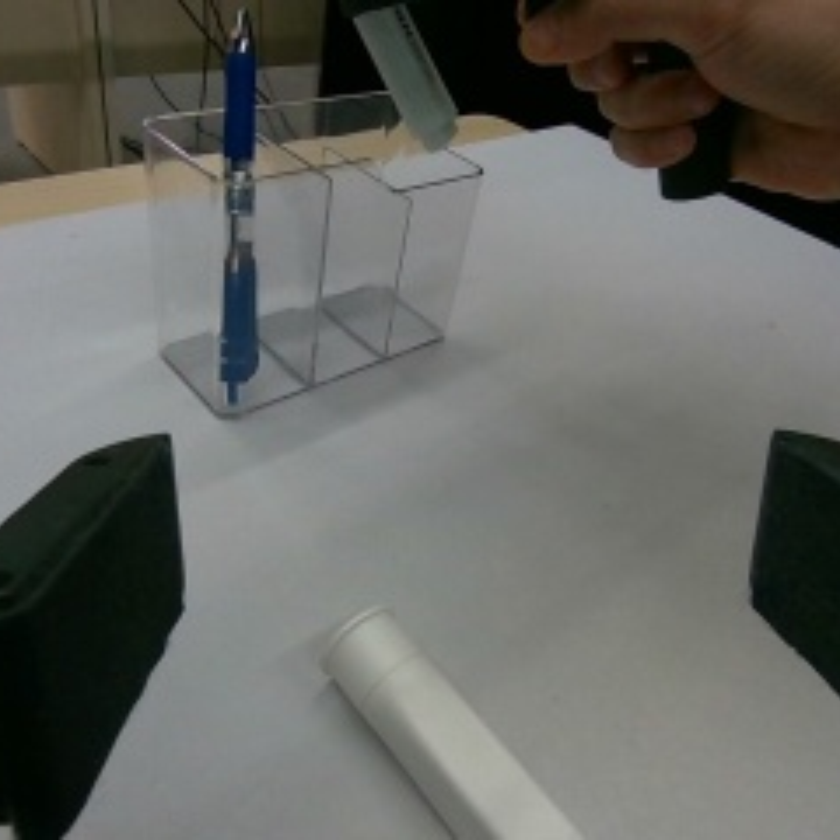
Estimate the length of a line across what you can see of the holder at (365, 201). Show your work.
True size ~ 13.3 cm
Opposite edges: (155, 269), (468, 238)
Apparent size = sqrt((468 - 155)**2 + (269 - 238)**2) = 315 px
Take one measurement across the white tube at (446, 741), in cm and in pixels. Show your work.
True size ~ 2.3 cm
Opposite edges: (410, 772), (479, 714)
Apparent size = sqrt((479 - 410)**2 + (772 - 714)**2) = 90 px
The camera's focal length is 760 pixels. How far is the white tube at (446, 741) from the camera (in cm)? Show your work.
Depth = focal length * true size / apparent size = 760 * 2.3 / 90 = 19.4 cm
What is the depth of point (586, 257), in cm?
47.1
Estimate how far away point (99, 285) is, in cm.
36.7
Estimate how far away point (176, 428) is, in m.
0.297
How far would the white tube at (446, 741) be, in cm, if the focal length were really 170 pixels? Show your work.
Depth = focal length * true size / apparent size = 170 * 2.3 / 90 = 4.3 cm
